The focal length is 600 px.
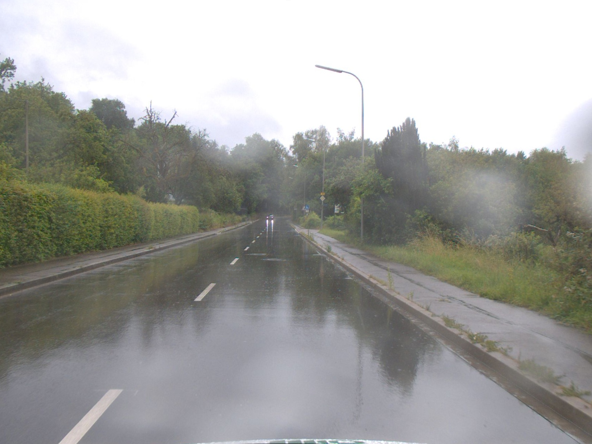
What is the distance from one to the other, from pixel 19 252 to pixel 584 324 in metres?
13.8

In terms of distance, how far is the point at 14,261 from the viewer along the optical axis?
16.0 m

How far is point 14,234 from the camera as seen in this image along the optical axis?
15548mm

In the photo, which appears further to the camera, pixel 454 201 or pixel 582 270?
pixel 454 201

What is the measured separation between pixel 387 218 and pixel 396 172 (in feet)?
7.30

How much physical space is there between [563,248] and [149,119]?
54.1m

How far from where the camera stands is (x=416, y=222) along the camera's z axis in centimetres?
2563

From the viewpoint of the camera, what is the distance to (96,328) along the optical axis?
26.4 feet

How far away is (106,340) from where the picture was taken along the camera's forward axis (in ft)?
24.0

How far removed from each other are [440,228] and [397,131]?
4.52m

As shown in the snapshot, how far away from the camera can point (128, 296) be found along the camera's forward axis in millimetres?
27963

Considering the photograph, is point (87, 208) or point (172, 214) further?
point (172, 214)

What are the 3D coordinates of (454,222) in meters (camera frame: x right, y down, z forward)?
(6.94, 0.03, 26.26)

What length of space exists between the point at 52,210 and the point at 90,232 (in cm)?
384

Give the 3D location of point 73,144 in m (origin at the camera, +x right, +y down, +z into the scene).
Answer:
(-21.50, -7.14, 57.36)

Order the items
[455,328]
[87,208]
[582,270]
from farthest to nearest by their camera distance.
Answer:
[87,208], [582,270], [455,328]

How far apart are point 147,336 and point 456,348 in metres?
3.84

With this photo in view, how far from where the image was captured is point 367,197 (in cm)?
2625

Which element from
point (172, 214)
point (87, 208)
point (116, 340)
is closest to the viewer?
point (116, 340)

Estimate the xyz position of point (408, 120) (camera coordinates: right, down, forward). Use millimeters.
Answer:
(5008, -4309, 26739)

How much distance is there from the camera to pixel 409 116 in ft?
87.7

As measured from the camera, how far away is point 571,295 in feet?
30.5

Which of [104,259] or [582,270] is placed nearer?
[582,270]
